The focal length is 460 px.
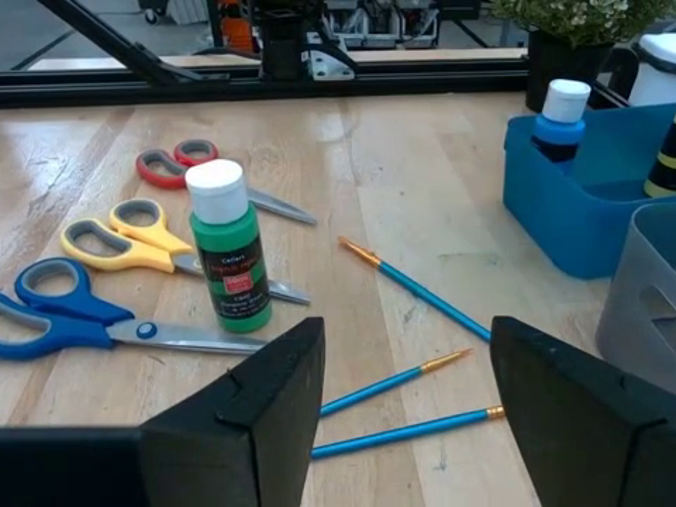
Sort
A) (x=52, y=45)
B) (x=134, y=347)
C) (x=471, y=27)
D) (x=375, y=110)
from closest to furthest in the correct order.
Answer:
(x=134, y=347) < (x=375, y=110) < (x=52, y=45) < (x=471, y=27)

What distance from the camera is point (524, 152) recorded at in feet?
1.045

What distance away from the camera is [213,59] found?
2.054 ft

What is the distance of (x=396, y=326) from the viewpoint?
27.4cm

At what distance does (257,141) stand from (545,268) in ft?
0.996

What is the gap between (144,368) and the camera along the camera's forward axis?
255 millimetres

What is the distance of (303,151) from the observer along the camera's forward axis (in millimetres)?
452

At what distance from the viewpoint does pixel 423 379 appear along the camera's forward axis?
9.60 inches

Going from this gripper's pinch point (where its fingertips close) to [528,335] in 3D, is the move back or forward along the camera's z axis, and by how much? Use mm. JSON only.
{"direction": "back", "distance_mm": 19}

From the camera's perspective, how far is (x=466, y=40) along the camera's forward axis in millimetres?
3274

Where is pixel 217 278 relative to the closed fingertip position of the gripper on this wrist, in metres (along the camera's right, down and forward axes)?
(-0.079, -0.007, 0.134)

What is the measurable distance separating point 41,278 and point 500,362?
312 mm

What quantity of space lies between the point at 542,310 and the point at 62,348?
286 millimetres

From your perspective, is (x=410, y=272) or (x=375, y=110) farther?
(x=375, y=110)

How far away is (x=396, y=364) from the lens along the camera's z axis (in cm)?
25.2

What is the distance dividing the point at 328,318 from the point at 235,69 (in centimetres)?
41.6

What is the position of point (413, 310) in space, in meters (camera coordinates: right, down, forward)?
(0.047, 0.036, 0.283)

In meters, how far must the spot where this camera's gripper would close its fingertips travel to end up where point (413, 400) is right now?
0.140

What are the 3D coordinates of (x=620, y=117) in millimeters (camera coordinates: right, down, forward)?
(229, -110, 356)

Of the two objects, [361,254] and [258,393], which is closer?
[258,393]

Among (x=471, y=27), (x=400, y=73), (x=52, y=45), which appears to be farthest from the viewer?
(x=471, y=27)

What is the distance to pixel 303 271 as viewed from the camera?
314 millimetres

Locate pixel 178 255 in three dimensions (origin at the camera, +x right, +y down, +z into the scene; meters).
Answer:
(-0.109, 0.002, 0.320)

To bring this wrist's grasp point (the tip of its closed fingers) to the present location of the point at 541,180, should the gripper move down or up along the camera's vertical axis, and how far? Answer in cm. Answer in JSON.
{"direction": "up", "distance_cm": 6.9}

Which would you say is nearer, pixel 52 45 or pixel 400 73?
pixel 400 73

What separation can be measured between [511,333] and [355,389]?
16.0 cm

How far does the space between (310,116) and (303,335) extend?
459mm
